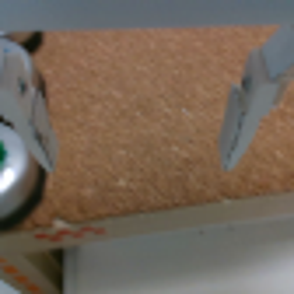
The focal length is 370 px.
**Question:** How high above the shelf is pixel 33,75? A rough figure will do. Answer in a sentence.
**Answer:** Pixel 33,75 is 0.03m above the shelf.

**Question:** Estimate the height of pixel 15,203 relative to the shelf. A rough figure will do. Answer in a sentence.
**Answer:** Pixel 15,203 is 0.02m above the shelf.

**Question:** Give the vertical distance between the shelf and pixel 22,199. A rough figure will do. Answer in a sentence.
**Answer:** Measured up from the shelf, pixel 22,199 is at 0.02m.

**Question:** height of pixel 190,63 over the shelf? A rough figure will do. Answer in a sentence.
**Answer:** Relative to the shelf, the height of pixel 190,63 is 0.00m.

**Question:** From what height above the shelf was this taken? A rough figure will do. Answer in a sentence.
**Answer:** The camera is 0.24m above the shelf.

